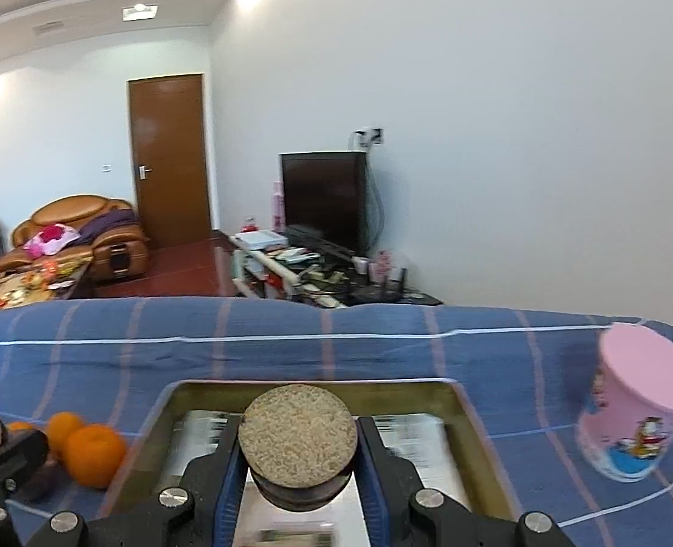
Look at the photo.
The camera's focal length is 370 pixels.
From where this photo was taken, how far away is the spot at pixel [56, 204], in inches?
118.4
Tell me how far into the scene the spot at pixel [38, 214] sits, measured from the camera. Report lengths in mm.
2863
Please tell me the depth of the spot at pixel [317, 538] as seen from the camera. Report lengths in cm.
16.5
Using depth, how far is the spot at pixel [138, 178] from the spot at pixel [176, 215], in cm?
64.9
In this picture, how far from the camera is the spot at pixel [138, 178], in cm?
367.4
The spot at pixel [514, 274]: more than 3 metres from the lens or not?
No
